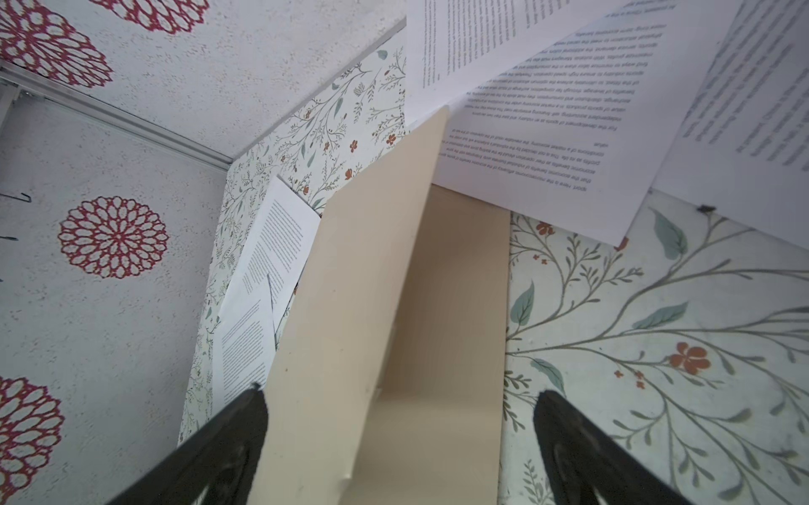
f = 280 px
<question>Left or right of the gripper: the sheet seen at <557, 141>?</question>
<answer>Right, I think.</answer>
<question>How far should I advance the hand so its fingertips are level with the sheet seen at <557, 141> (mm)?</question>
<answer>Roughly 172 mm ahead of the tips.</answer>
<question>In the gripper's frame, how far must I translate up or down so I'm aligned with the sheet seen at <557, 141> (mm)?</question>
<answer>Move the gripper 56 mm up.</answer>
